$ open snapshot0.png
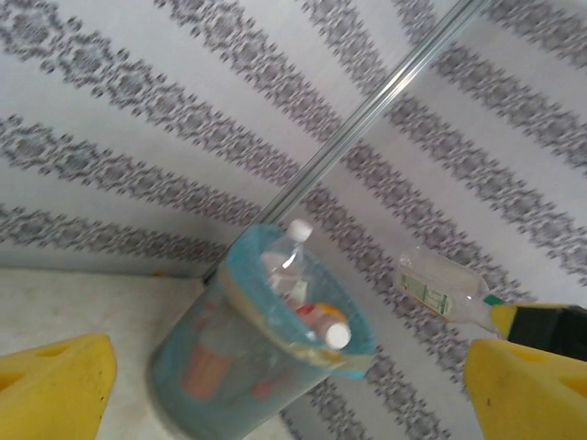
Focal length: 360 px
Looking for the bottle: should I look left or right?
right

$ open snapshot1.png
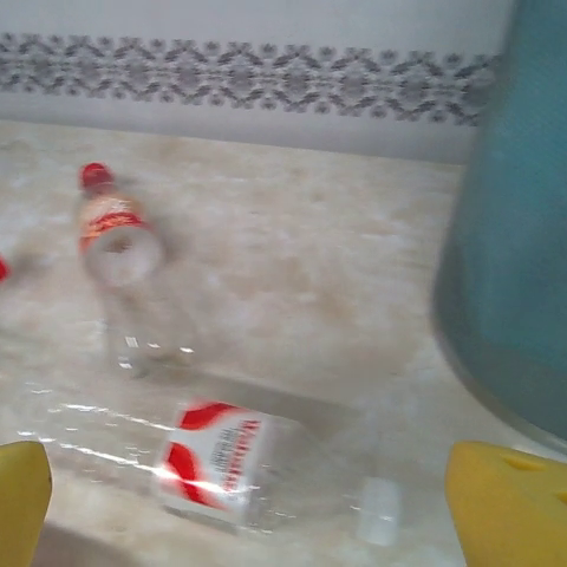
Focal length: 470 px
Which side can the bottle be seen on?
left

